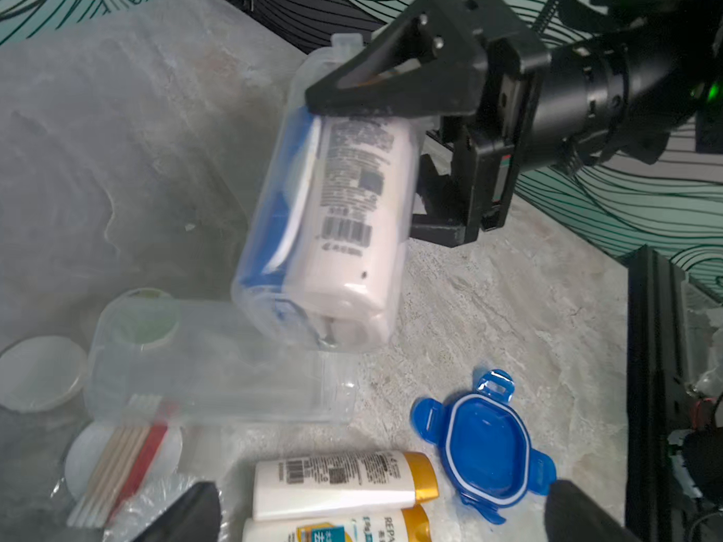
In terms of distance to the camera, which is greater: the bottle at pixel <351, 482> or the blue lid at pixel <493, 465>?
Answer: The blue lid
How far apart are the blue lid at pixel <493, 465> and the bottle at pixel <351, 482> in real space, point to point?
Answer: 12.9 cm
Measure longest side of the bottle at pixel <351, 482>.
Answer: 11.8 cm
